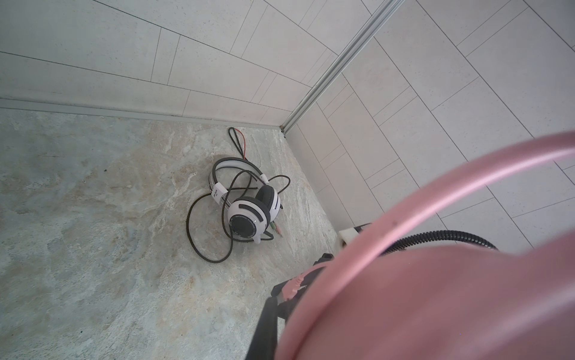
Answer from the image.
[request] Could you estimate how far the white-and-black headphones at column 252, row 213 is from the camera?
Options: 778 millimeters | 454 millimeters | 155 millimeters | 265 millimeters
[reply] 454 millimeters
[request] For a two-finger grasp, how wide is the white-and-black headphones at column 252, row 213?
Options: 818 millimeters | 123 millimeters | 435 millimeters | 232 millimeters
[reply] 123 millimeters
